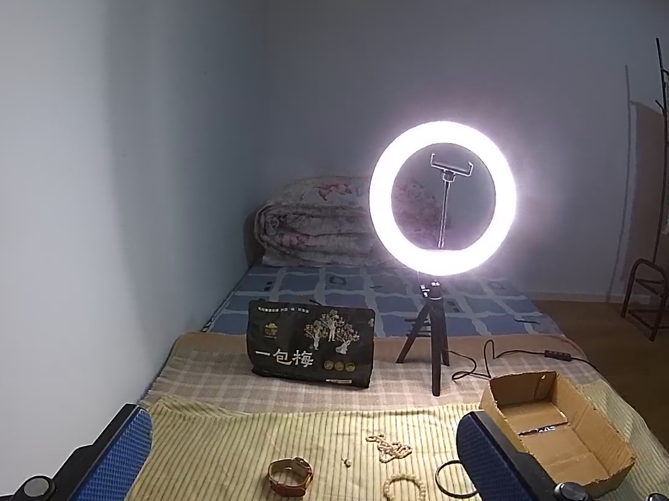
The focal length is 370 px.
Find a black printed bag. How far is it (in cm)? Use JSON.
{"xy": [311, 343], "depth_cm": 66.5}
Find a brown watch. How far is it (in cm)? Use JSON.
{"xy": [290, 477], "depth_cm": 46.5}
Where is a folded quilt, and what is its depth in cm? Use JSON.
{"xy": [316, 221], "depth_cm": 134.1}
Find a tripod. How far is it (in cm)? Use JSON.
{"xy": [436, 339], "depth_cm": 64.1}
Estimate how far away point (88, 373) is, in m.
0.488
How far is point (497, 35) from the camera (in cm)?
132.5
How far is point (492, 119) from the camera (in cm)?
153.4
